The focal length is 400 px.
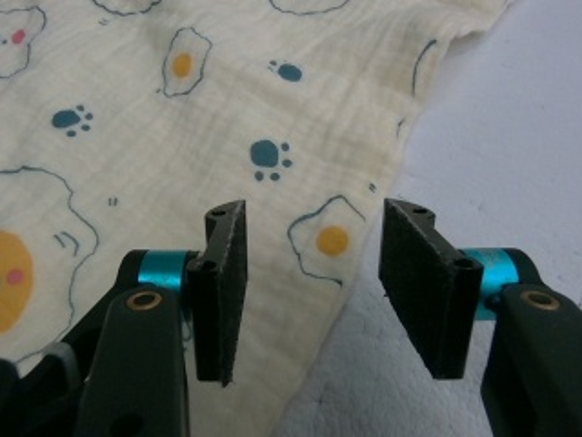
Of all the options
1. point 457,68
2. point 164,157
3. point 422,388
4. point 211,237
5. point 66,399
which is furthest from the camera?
point 457,68

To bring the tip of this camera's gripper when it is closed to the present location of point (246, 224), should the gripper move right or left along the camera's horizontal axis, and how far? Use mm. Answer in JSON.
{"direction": "left", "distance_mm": 19}

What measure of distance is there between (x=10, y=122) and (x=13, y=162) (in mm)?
23

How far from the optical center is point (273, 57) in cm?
17.2

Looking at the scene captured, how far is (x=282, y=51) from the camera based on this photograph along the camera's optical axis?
0.173 m

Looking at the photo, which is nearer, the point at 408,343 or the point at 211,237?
the point at 211,237

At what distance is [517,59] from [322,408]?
0.160 m

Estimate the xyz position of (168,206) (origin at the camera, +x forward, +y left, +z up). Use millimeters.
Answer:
(133, 42, 4)

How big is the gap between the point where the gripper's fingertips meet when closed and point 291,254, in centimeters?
1.3

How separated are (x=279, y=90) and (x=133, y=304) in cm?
11.9

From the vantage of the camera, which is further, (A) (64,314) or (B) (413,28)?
(B) (413,28)

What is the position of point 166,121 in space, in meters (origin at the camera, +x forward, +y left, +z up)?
(0.153, 0.049, 0.038)

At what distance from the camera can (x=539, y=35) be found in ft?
0.582

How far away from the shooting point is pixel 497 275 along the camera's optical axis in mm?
76

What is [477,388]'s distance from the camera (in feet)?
0.344

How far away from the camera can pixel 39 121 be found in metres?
0.154

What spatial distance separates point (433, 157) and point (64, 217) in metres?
0.130

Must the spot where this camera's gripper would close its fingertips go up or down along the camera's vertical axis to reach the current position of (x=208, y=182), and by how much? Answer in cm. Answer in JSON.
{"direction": "up", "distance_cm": 1.9}

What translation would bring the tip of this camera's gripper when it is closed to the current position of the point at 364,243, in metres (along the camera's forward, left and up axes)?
(0.014, -0.019, -0.001)

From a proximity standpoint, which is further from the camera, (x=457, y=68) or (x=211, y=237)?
(x=457, y=68)

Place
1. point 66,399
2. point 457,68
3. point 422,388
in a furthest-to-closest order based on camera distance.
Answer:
1. point 457,68
2. point 422,388
3. point 66,399

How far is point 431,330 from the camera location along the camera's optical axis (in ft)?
0.255

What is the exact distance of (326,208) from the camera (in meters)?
0.133

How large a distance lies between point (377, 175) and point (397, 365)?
0.063 m

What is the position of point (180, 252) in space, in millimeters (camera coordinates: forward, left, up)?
(82, 23, -7)

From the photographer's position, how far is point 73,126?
152 mm
